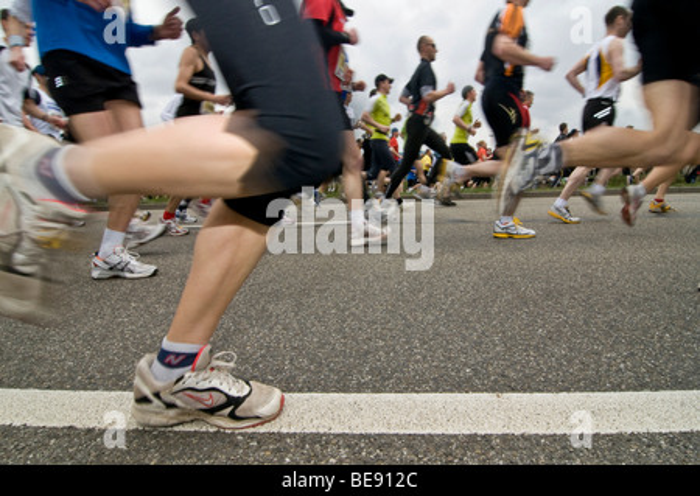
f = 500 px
<question>Which sits further from the lens, pixel 668,75 or the shoe sole located at 195,415?</question>
<answer>pixel 668,75</answer>
<question>Which sits further from the lens, pixel 276,31 or the running shoe located at 204,395?</question>
<answer>running shoe located at 204,395</answer>
<question>Which sits further from the lens, the runner located at 598,104 or pixel 237,47?</question>
<answer>runner located at 598,104</answer>
<question>Say how far the running shoe located at 204,395 is from the shoe sole located at 195,415. (in millimeters)</question>
<answer>64</answer>
<question>What is the depth value of pixel 409,425? (in millimeters)</question>
<answer>970</answer>
<question>How far is pixel 276,31 to the runner located at 598,104? (in millimeters)</question>
<answer>3436</answer>
<question>Give me the direct distance from pixel 668,75 to pixel 237,47. (in millimeters)</question>
<answer>1467</answer>
